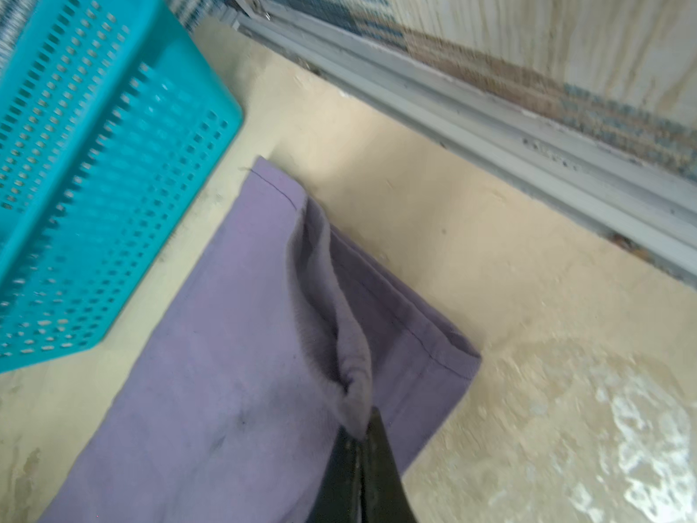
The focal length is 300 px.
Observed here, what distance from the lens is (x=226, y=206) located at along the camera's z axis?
273 mm

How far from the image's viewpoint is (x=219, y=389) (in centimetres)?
22.0

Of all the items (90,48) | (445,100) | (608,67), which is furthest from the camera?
(90,48)

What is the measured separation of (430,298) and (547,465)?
0.286 feet

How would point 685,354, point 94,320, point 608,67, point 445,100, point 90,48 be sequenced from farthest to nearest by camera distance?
point 90,48 → point 94,320 → point 445,100 → point 608,67 → point 685,354

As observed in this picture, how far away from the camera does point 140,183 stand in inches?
9.54

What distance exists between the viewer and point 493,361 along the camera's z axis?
0.148 metres

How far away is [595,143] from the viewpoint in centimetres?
18.6

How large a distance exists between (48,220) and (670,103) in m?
0.365

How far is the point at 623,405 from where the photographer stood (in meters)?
0.122

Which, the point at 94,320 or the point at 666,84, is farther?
the point at 94,320

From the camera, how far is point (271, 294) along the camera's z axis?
0.709ft

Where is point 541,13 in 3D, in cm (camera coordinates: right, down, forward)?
(9.7, -11.5, 14.4)

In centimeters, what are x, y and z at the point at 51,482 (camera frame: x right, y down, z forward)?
(-30.2, 21.1, 31.9)

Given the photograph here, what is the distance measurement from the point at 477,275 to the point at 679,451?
0.323 feet

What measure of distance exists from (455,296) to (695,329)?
3.74 inches

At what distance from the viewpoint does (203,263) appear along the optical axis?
260 millimetres

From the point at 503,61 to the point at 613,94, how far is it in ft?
0.220

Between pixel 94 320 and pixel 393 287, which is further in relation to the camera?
pixel 94 320

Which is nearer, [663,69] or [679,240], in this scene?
[663,69]

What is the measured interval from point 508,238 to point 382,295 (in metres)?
0.075

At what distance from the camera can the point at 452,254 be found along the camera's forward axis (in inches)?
6.63

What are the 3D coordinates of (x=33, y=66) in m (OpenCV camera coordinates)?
(-0.334, -0.194, 0.329)
